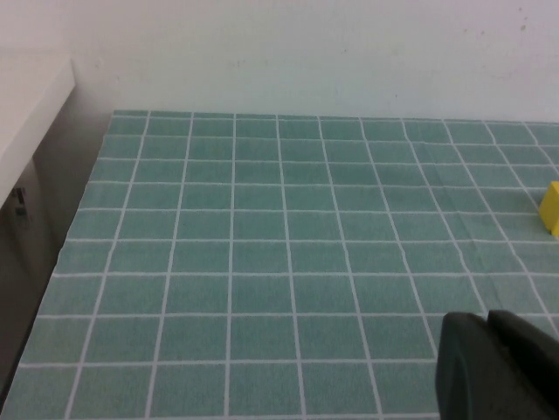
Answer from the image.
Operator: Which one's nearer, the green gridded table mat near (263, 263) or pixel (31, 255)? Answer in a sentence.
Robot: The closer one is the green gridded table mat near (263, 263).
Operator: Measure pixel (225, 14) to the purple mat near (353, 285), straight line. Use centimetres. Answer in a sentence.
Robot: I don't see any purple mat in this image.
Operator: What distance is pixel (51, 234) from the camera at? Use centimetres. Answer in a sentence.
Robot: It's about 70.7 cm away.
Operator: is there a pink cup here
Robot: no
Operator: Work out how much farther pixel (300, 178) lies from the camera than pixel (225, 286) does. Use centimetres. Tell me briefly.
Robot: by 12.3 cm
